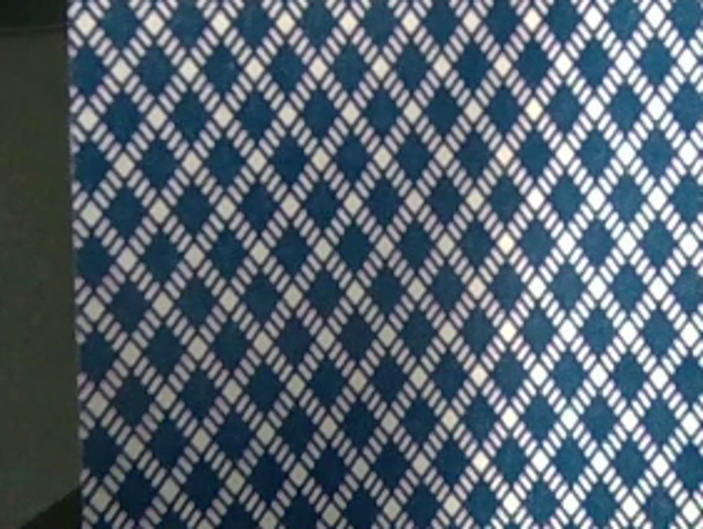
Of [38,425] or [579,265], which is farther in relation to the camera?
[38,425]

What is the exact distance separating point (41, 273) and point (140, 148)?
0.26 metres

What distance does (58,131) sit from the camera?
1.023 feet

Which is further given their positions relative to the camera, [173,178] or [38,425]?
[38,425]

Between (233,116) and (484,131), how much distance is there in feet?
0.06

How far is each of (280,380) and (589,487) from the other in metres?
0.02

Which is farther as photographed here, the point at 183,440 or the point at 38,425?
the point at 38,425

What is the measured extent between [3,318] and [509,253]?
282 mm

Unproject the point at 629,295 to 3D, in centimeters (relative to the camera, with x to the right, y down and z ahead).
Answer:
(2.0, 0.2, 6.8)

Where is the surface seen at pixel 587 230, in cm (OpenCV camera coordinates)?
(1.7, -0.2, 6.8)

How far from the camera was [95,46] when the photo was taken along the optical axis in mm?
71

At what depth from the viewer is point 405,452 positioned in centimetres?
7.3

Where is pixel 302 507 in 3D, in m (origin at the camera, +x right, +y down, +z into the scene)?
(-0.003, 0.017, 0.075)

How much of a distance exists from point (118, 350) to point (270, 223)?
0.01 meters

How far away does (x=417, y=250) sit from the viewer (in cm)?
7.0

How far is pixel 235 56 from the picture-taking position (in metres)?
0.07

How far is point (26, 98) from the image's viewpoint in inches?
12.37

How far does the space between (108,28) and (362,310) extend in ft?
0.09

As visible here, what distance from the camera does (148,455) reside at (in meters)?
0.08

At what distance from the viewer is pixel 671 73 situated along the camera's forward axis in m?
0.06

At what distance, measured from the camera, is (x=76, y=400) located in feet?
1.05
